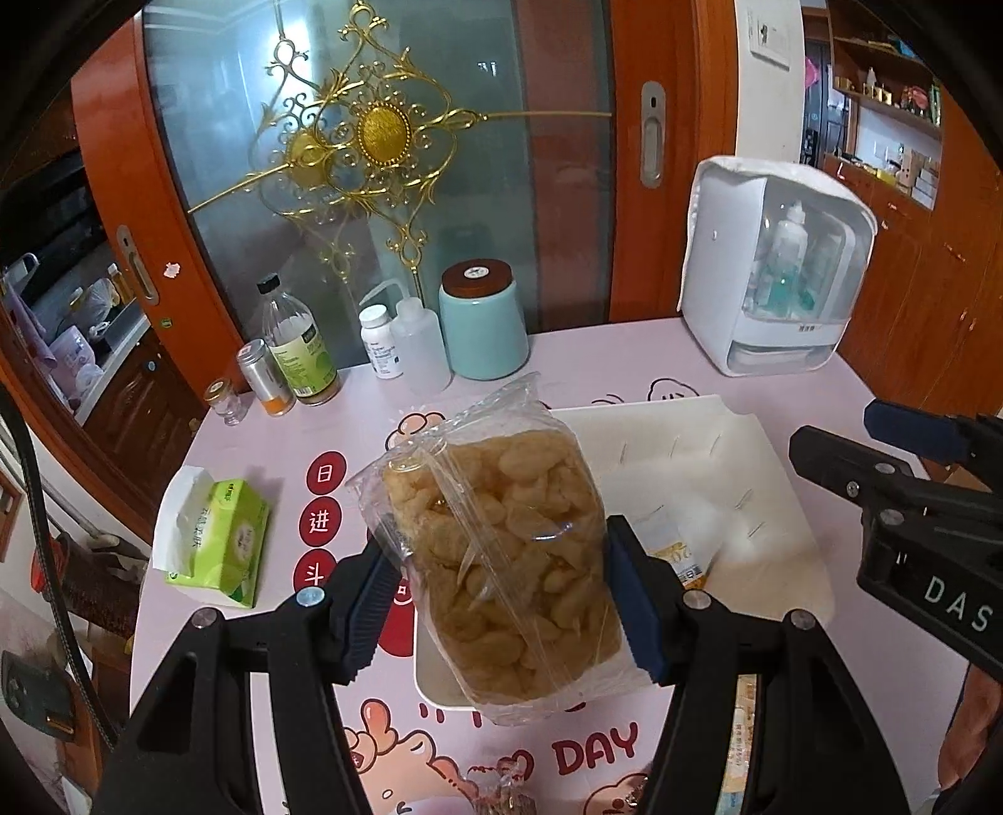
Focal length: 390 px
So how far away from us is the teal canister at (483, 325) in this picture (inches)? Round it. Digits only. 18
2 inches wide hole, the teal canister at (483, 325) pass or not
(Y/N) N
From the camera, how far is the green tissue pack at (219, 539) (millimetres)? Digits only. 302
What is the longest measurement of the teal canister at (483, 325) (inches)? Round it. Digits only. 6
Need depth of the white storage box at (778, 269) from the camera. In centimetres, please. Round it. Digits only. 36
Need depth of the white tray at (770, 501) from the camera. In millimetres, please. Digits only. 287
